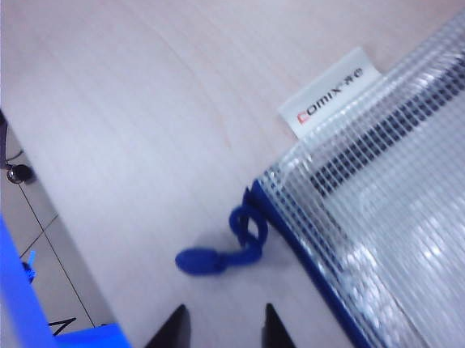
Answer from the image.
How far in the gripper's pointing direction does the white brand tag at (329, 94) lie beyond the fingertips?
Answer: 0.090 m.
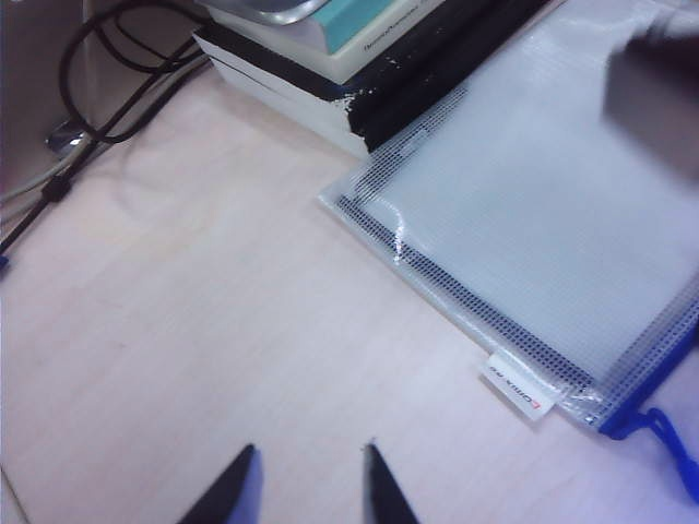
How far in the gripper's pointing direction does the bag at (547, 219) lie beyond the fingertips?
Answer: 0.227 m.
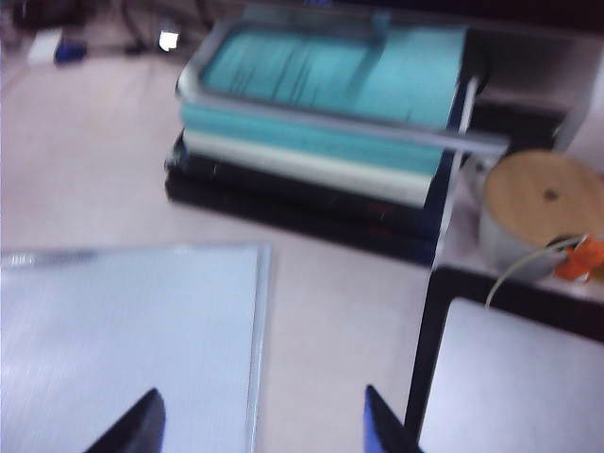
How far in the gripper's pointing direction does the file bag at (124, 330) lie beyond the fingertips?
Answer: 0.221 m.
